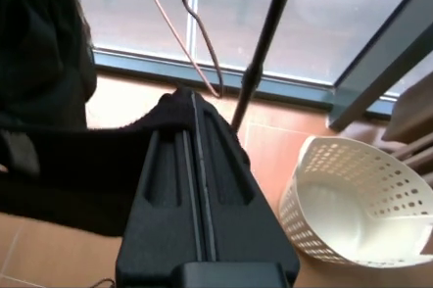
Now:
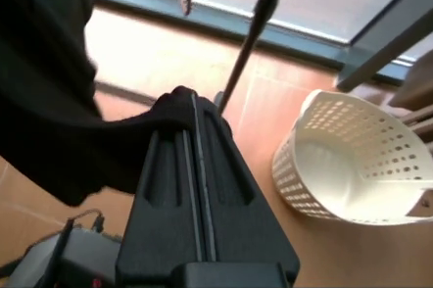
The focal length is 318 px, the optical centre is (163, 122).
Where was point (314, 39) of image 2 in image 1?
[301, 85]
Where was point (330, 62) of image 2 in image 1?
[319, 104]
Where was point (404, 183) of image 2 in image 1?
[412, 219]
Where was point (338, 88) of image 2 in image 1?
[331, 129]
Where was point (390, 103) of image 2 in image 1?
[383, 138]
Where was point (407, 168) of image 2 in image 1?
[411, 204]
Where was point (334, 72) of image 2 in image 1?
[324, 113]
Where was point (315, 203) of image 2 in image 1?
[328, 249]
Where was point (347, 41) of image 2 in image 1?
[332, 83]
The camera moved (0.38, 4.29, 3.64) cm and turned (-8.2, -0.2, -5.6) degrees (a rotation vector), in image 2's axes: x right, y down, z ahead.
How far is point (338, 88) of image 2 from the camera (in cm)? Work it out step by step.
Match in image 1: (331, 129)
Lens distortion: small
Without the rotation = (331, 129) rotated by (8.2, 0.2, 5.6) degrees = (334, 100)
Parallax in y = 100 - 88 = 12 px
Pixels from centre = 100 - 122 = -22 px
Depth = (focal length * move down - pixels from centre * move ahead) / parallax = (318 * 4.29 - (-22) * 3.64) / 12 = (1364.22 - (-80.08)) / 12 = 1444.3 / 12 = 120.4 cm
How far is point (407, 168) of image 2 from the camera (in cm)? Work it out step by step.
Match in image 1: (411, 204)
Lens distortion: small
Without the rotation = (411, 204) rotated by (8.2, 0.2, 5.6) degrees = (398, 180)
Parallax in y = 180 - 168 = 12 px
Pixels from centre = 180 - 122 = 58 px
Depth = (focal length * move down - pixels from centre * move ahead) / parallax = (318 * 4.29 - 58 * 3.64) / 12 = (1364.22 - 211.12) / 12 = 1153.1 / 12 = 96.1 cm
